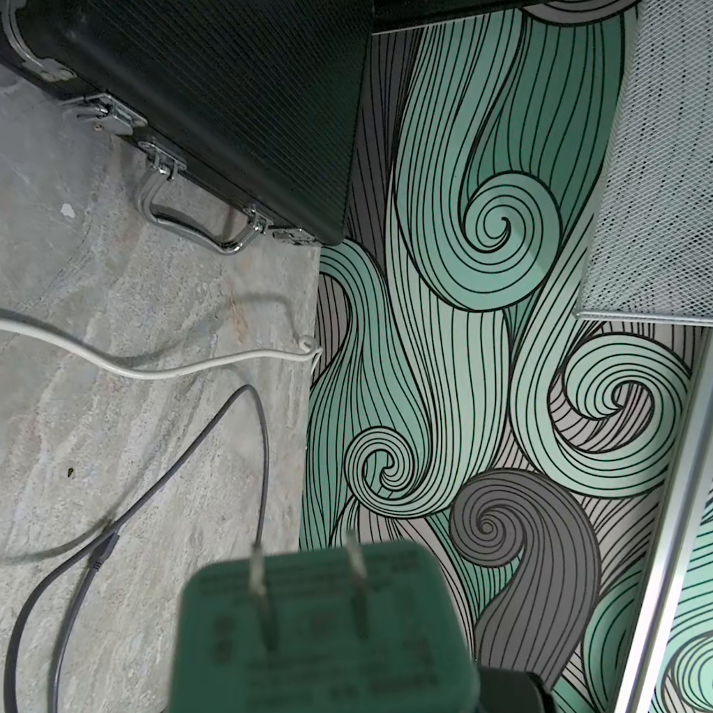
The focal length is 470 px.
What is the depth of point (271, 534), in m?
0.544
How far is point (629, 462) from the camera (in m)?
0.500
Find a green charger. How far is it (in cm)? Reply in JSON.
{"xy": [324, 693], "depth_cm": 6.5}
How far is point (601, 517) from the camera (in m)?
0.519
